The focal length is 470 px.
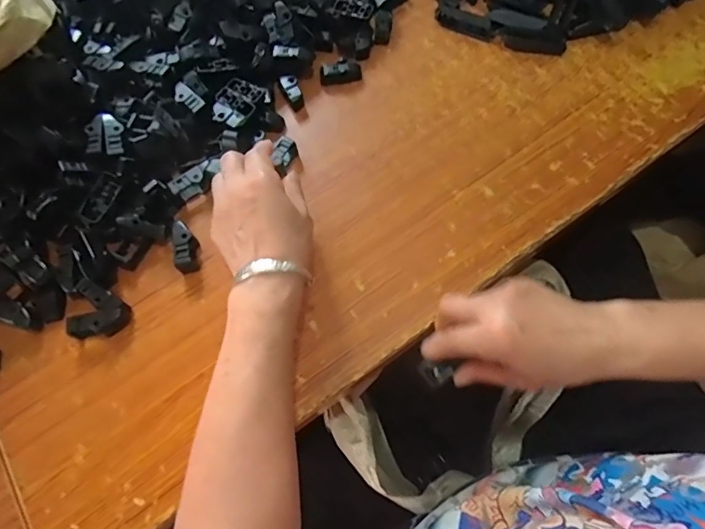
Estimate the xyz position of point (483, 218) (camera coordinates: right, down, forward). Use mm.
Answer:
(127, -45, 453)

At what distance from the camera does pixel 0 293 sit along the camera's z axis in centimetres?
44.8

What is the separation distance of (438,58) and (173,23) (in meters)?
0.30

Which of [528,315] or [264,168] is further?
[264,168]

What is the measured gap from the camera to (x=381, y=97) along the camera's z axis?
0.52 meters

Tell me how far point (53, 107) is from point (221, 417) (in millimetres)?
371

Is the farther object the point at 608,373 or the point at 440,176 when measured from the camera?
the point at 440,176

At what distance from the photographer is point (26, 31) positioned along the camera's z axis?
0.44m

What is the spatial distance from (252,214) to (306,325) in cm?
11.8

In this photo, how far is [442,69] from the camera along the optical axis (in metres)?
0.53

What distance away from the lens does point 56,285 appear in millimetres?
435

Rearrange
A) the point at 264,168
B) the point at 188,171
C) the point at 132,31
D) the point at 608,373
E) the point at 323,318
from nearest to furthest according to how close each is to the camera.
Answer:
the point at 608,373 < the point at 264,168 < the point at 323,318 < the point at 188,171 < the point at 132,31

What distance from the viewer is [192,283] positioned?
44.9cm

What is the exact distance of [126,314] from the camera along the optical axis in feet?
1.43

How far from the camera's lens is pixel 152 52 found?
1.750 feet

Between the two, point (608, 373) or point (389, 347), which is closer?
point (608, 373)

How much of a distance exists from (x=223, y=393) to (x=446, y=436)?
416 millimetres

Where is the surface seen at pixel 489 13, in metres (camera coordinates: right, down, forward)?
(0.157, -0.288, 0.533)

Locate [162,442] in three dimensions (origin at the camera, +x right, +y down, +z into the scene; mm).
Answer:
(-159, 149, 390)

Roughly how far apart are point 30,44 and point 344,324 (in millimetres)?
402

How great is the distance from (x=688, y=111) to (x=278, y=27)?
437 millimetres

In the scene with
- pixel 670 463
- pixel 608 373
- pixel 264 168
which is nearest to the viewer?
pixel 670 463

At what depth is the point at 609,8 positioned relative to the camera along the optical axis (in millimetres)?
508
